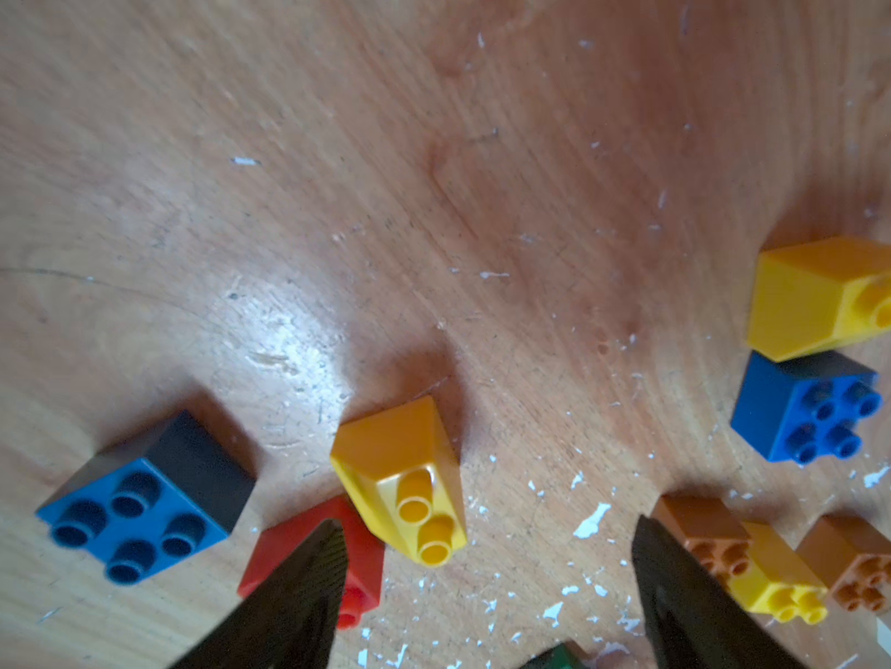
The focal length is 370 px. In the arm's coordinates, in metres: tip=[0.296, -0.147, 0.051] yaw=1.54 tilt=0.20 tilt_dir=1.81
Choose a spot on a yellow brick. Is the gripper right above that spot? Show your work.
Yellow brick: pixel (838, 289)
Spot straight below the gripper: (465, 436)
Offset right in the image ≈ 0.096 m
Offset up in the image ≈ 0.053 m
Image right, in the arm's axes = (cos(yaw), sin(yaw)) = (cos(1.54), sin(1.54)) = (0.031, 1.000)
Image up, in the arm's axes = (-sin(yaw), cos(yaw)) = (-1.000, 0.031)
Move = offset right × image right + offset up × image up = 0.096 × (0.031, 1.000) + 0.053 × (-1.000, 0.031) = (-0.050, 0.098) m
Target = tip + move = (0.296, -0.147) + (-0.050, 0.098) = (0.246, -0.049) m
Distance to move = √((-0.050)² + 0.098²) = 0.110 m
Lined up (within 0.02 m)? 0.110 ≥ 0.02, so no
